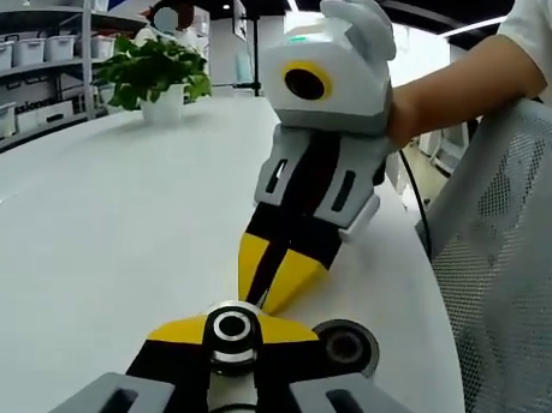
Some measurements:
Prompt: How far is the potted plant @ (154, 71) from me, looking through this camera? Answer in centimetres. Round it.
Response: It's roughly 59 cm from the lens.

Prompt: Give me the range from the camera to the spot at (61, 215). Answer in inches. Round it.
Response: I'd say 9 in.

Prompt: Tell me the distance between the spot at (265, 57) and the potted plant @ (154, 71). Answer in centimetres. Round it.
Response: It comes to 65 cm.

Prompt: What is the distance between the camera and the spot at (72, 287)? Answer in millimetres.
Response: The depth is 142 mm.

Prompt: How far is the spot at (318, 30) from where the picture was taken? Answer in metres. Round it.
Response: It's roughly 0.11 m from the lens.

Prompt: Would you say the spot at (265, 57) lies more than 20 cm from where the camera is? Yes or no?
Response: no

